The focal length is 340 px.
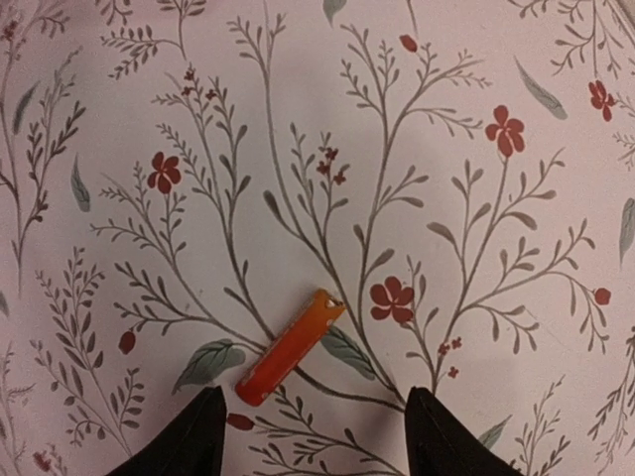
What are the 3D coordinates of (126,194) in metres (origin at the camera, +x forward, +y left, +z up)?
(0.109, 0.068, 0.014)

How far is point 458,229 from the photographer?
10.5 centimetres

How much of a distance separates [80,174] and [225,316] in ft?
0.264

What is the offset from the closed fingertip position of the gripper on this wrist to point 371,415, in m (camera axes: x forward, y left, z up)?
(0.009, -0.019, -0.009)

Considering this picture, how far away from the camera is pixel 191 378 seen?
104 millimetres

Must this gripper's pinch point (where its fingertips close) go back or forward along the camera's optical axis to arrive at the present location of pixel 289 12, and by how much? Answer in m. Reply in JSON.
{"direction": "forward", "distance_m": 0.018}

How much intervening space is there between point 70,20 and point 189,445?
0.618 ft

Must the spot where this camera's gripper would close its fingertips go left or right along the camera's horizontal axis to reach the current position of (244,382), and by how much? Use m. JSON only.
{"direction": "left", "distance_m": 0.023}

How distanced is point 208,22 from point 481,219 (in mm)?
126

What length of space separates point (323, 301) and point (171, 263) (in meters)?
0.052

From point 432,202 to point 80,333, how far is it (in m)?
0.138

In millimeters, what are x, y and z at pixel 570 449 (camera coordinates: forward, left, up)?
(97, -112, -95)

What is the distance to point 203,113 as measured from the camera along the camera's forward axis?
0.359 ft

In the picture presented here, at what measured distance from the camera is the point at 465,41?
10.8cm

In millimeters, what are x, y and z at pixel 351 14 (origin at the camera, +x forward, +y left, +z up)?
(110, -14, 83)

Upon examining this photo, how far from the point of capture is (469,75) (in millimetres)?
107

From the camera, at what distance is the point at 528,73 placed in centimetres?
10.7

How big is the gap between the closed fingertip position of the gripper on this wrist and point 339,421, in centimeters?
1.7

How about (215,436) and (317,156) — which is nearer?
(215,436)

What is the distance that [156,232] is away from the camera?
0.108 metres

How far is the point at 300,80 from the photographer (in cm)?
10.9

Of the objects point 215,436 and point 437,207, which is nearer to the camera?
point 215,436

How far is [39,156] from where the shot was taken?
0.365ft

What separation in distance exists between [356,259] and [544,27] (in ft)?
0.441

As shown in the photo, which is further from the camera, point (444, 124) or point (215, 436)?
point (444, 124)
